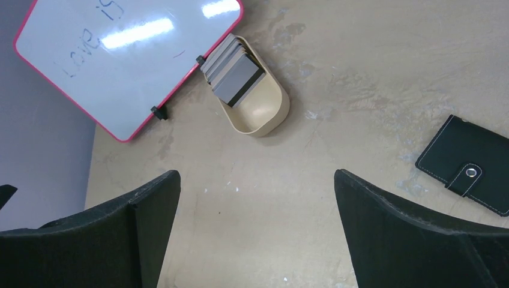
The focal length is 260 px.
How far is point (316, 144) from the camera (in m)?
0.41
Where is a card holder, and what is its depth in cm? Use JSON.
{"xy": [463, 158], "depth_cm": 30.5}
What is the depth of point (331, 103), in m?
0.41
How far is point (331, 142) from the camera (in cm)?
39.8
